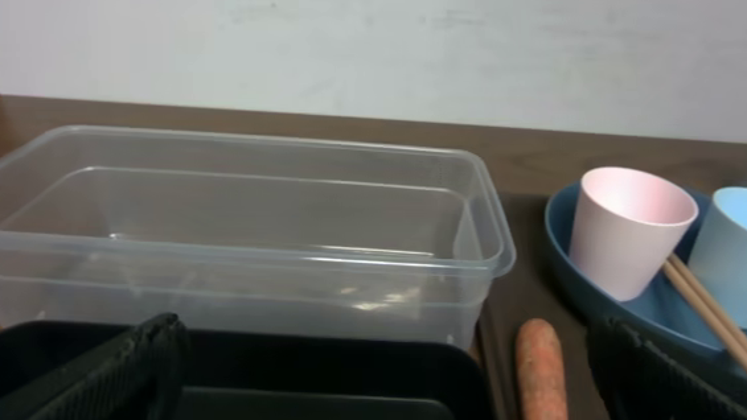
If this picture were projected onto a translucent screen, which side would the carrot be on for someone watching from behind it: right or left?
=> left
Would lifting the carrot straight up in the picture leave it on the right side of the image?
=> yes
